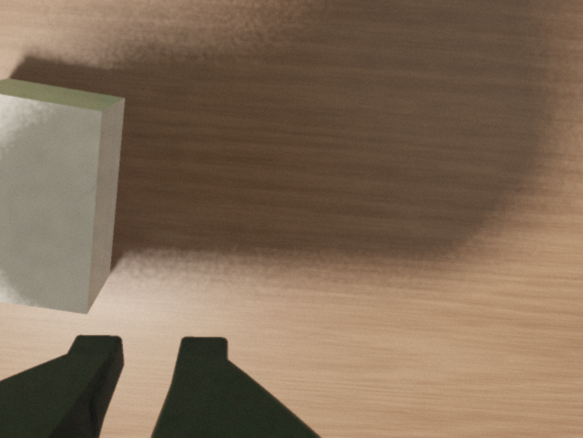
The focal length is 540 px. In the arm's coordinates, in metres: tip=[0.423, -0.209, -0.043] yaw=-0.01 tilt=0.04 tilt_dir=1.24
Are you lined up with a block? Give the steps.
Block: at (39, 192)
Spot straight below the gripper: (178, 268)
Offset right in the picture: about -0.027 m
Offset up in the picture: about 0.029 m
Picture right, in the arm's axes = (cos(yaw), sin(yaw)) = (cos(-0.01), sin(-0.01)) = (1.000, -0.010)
Picture up, in the arm's axes = (-sin(yaw), cos(yaw)) = (0.010, 1.000)
Move = offset right * picture right + offset up * picture up = -0.027 * (1.000, -0.010) + 0.029 * (0.010, 1.000) = (-0.027, 0.029) m
New position = tip + move = (0.423, -0.209) + (-0.027, 0.029) = (0.396, -0.180) m
Distance to move = sqrt((-0.027)^2 + 0.029^2) = 0.040 m
Lined up (within 0.02 m)? 0.040 >= 0.02, so no
